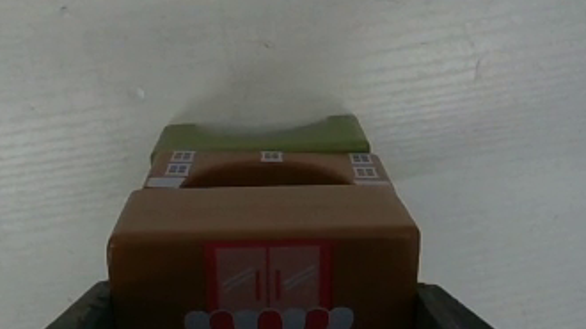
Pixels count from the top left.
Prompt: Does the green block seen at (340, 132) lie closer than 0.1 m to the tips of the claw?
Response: yes

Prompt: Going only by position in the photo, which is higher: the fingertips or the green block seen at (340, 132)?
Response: the green block seen at (340, 132)

